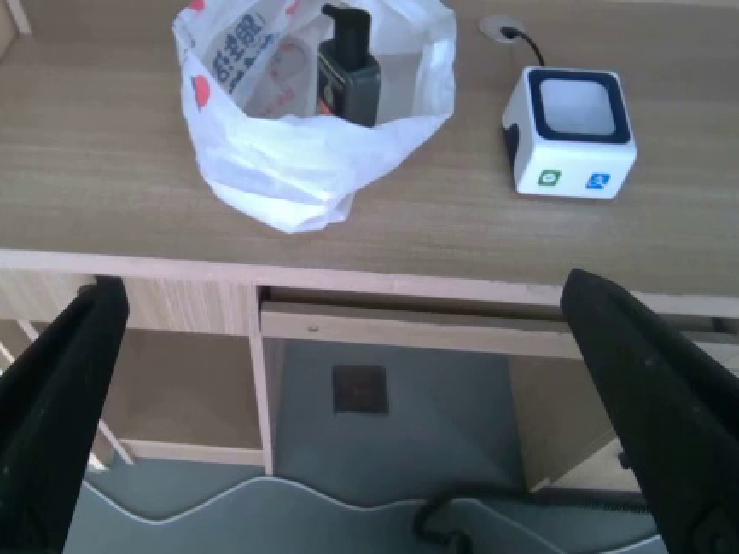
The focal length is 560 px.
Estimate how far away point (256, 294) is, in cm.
54.4
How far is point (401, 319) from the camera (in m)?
0.573
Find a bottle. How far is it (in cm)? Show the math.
Position in the image: (349, 84)
Edge pixels: (320, 65), (378, 65)
Size in the image = 378 - 320 = 58 px
True size ~ 5.1 cm
Depth = focal length * true size / size in the image = 560 * 5.1 / 58 = 49.2 cm
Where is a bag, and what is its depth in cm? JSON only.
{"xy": [287, 159], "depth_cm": 45.7}
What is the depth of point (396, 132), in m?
0.472
